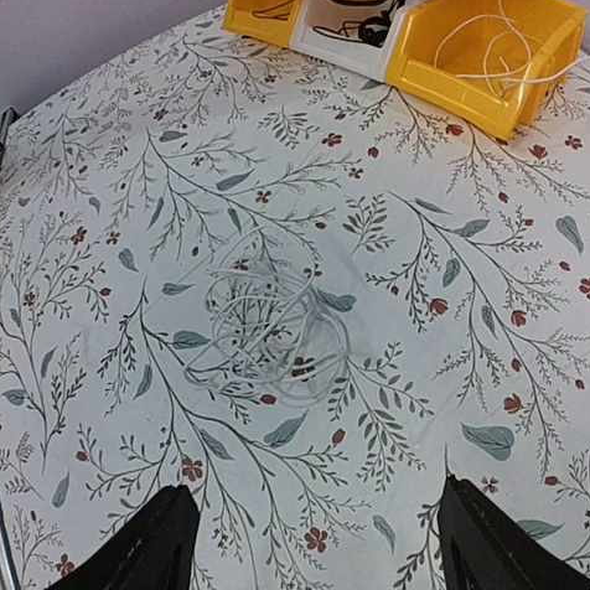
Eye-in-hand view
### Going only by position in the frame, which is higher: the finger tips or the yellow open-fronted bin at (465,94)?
The yellow open-fronted bin at (465,94)

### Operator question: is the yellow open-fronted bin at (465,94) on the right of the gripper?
Yes

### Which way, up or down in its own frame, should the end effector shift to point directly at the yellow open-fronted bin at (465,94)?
Up

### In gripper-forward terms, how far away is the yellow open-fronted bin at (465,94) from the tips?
Approx. 26.4 centimeters

